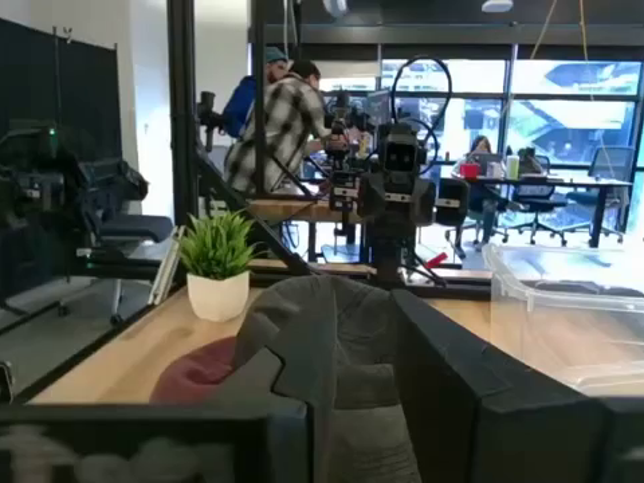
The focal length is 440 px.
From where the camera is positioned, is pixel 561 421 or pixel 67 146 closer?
pixel 561 421

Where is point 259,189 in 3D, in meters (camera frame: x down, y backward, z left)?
(-0.246, -2.099, 0.296)

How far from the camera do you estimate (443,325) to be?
0.083 metres

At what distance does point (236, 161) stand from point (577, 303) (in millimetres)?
2058

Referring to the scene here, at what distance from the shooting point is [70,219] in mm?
816

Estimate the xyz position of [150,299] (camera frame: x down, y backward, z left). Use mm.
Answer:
(96, -723, 281)

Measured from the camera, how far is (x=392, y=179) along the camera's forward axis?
1.989 feet

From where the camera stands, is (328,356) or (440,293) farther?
(440,293)

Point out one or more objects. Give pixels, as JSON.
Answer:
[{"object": "caps", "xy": [338, 322]}]

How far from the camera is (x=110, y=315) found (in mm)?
2586

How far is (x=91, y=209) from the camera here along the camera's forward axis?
85.1 centimetres

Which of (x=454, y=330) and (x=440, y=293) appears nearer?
(x=454, y=330)

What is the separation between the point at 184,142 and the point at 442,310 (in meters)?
0.507

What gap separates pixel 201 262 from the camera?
24.53 inches

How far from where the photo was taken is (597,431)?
36mm

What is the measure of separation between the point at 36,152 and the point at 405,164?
58.8cm

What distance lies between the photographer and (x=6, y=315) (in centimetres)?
253.8

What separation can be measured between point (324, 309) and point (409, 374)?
2.2 cm
